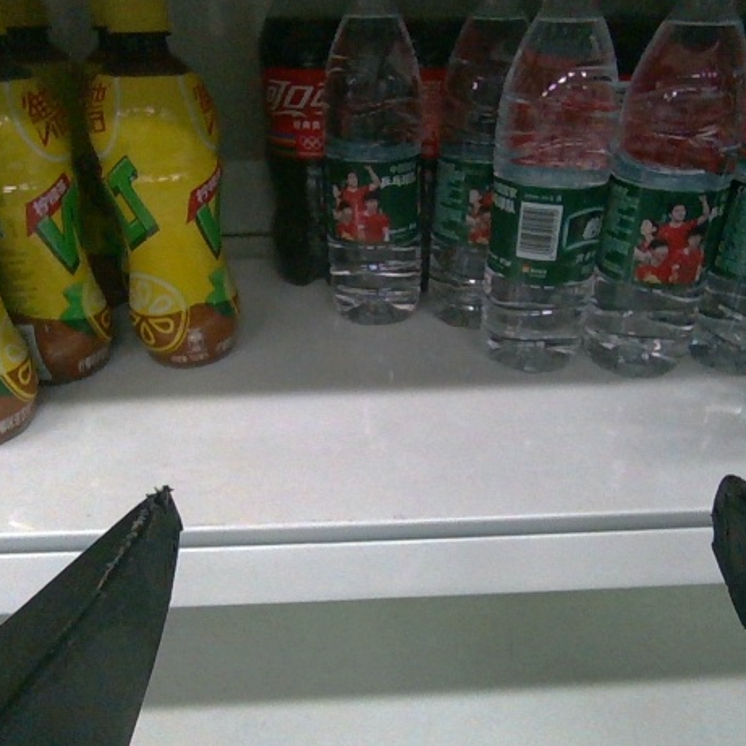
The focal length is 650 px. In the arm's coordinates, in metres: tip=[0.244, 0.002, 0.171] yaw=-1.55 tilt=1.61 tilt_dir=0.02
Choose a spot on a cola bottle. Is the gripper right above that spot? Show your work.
Cola bottle: pixel (293, 149)
Going straight down, the gripper lands: below the image
Error right in the image ≈ -0.072 m
Error up in the image ≈ 0.394 m
Image right, in the arm's axes = (cos(yaw), sin(yaw)) = (cos(-1.55), sin(-1.55)) = (0.021, -1.000)
Image up, in the arm's axes = (-sin(yaw), cos(yaw)) = (1.000, 0.021)
Move = error right × image right + error up × image up = -0.072 × (0.021, -1.000) + 0.394 × (1.000, 0.021) = (0.392, 0.080) m
Target = tip + move = (0.244, 0.002) + (0.392, 0.080) = (0.636, 0.082) m
Distance to move = √(0.392² + 0.080²) = 0.400 m
Lined up (within 0.02 m)? 0.400 ≥ 0.02, so no
